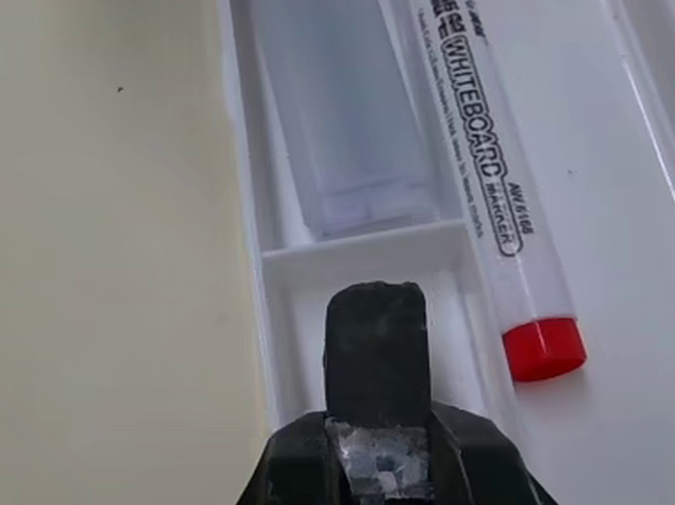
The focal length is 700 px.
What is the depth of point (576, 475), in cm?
11.7
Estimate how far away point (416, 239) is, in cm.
13.0
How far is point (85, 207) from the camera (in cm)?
14.2
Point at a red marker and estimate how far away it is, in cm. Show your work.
Pixel: (543, 345)
Opposite edges: (453, 160), (519, 141)
Span in the image = sqrt((519 - 453)**2 + (160 - 141)**2) = 69 px
Real span ~ 1.2 cm
Distance = focal length * real span / span in the image = 700 * 1.2 / 69 = 12.2 cm
